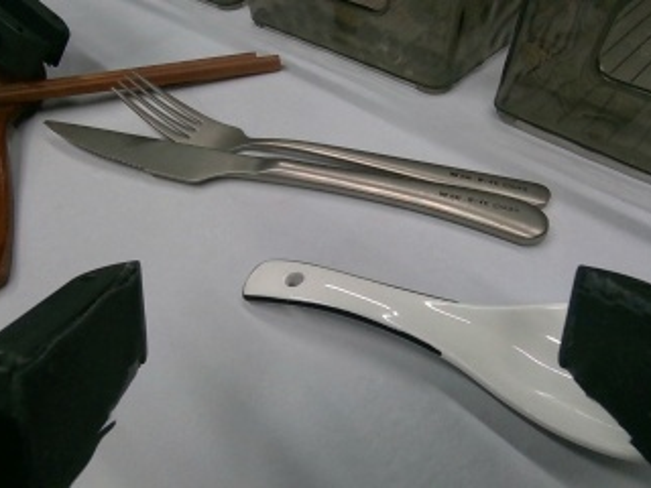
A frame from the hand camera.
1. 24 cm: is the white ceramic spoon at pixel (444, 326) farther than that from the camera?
nope
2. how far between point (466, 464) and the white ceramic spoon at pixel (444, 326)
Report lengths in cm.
3.8
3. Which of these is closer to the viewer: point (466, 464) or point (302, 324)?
point (466, 464)
